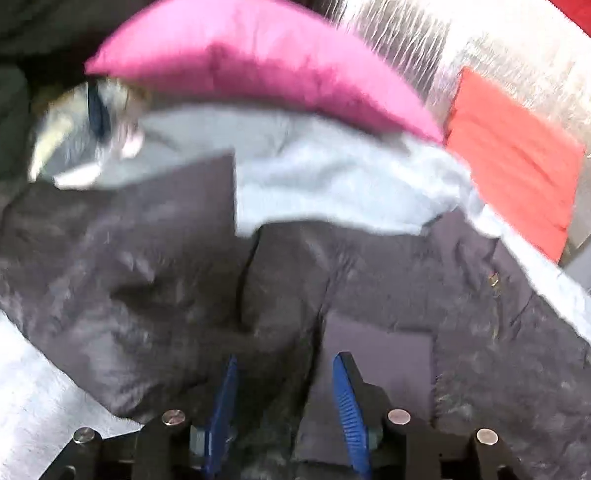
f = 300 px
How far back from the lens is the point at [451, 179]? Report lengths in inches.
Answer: 16
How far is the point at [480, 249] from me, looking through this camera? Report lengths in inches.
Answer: 13
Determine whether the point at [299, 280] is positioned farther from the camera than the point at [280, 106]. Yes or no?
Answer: no
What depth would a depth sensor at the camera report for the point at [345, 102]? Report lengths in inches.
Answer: 12
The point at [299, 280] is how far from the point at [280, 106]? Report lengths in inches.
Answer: 10
